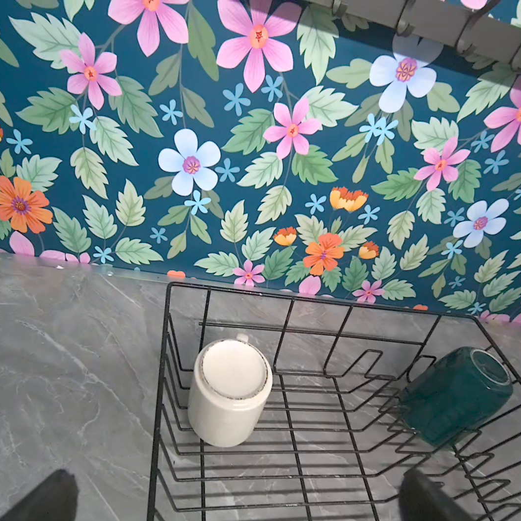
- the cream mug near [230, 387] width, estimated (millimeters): 76
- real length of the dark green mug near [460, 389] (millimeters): 128
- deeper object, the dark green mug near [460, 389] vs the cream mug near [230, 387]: dark green mug
